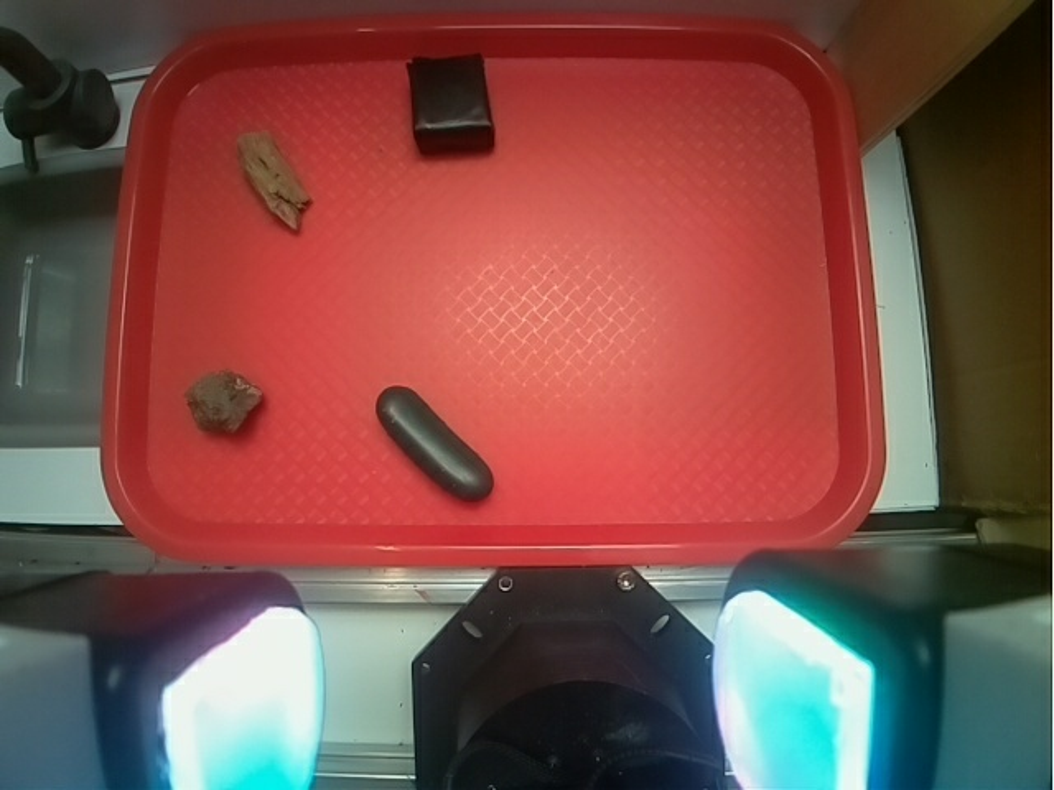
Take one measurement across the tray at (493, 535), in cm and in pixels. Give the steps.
Actual size ~ 41.8 cm
Edge pixels: (112, 292), (872, 292)
Size in pixels = 872 - 112 = 760 px
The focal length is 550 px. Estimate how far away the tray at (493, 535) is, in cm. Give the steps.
Distance from the camera = focal length * actual size / size in pixels = 550 * 41.8 / 760 = 30.2 cm
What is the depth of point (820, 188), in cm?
30.2
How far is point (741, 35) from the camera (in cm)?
29.9
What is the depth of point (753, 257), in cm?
29.9
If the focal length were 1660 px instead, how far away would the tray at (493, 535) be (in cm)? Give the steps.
Distance from the camera = focal length * actual size / size in pixels = 1660 * 41.8 / 760 = 91.3 cm
